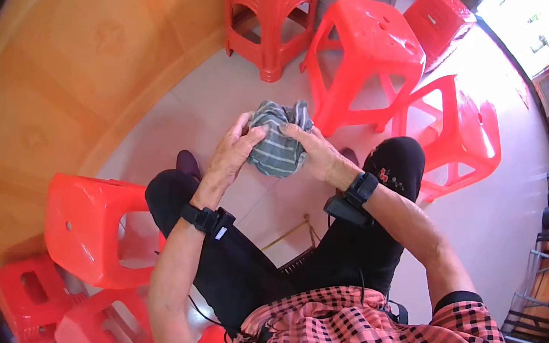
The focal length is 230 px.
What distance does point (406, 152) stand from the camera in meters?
0.38

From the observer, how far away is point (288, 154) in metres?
0.35

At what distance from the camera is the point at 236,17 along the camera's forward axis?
2.962 feet

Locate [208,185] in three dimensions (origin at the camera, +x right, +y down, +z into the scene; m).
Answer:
(-0.097, 0.020, 0.320)

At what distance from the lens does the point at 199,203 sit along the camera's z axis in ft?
1.04

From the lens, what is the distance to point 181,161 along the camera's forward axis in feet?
2.76

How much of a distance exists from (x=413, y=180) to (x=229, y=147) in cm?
32.6

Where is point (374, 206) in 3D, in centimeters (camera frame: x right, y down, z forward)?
(16.3, 5.9, 34.1)

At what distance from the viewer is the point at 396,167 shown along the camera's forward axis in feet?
1.26

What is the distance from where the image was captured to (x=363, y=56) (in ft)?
1.70

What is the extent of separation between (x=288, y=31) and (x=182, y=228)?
91.1 centimetres

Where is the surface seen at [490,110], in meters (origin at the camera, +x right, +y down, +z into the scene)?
(0.698, -0.202, 0.462)

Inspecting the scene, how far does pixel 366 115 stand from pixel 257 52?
0.49 m

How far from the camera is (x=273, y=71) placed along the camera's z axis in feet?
2.96

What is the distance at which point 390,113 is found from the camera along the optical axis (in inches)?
30.34

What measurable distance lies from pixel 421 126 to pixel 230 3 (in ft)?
3.31

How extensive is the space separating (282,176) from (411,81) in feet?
1.82
